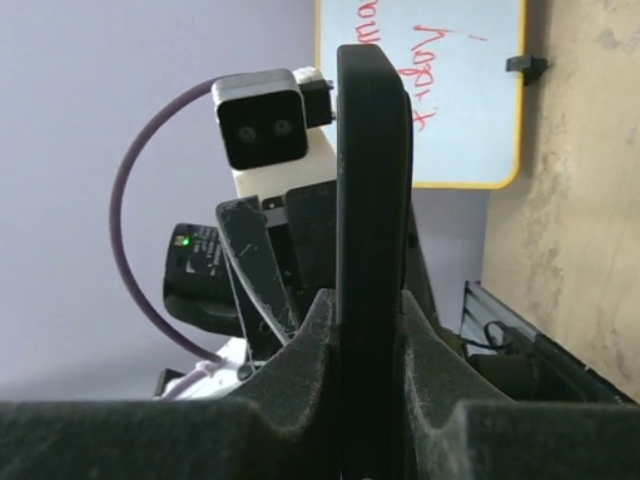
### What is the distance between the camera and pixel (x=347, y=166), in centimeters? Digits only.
8.6

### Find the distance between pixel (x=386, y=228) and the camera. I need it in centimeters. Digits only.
8.9

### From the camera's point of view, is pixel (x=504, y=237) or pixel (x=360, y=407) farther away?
pixel (x=504, y=237)

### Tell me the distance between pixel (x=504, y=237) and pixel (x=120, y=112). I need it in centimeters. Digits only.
52.5

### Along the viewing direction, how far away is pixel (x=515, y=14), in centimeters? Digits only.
53.7

